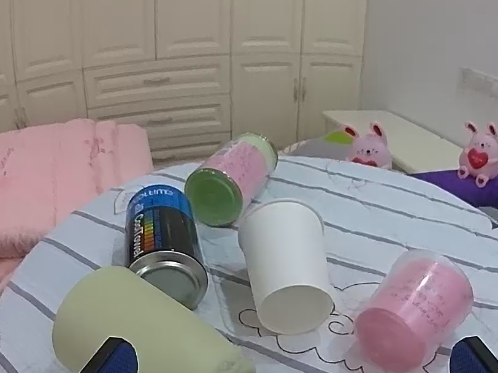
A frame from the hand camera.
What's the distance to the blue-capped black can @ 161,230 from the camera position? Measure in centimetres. ~26.8 centimetres
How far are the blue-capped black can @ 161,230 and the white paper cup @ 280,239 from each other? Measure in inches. ~3.5 inches
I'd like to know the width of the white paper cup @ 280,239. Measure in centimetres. ~5.6 centimetres
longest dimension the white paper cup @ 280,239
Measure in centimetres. ~10.2 centimetres
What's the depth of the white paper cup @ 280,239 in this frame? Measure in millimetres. ~270 millimetres
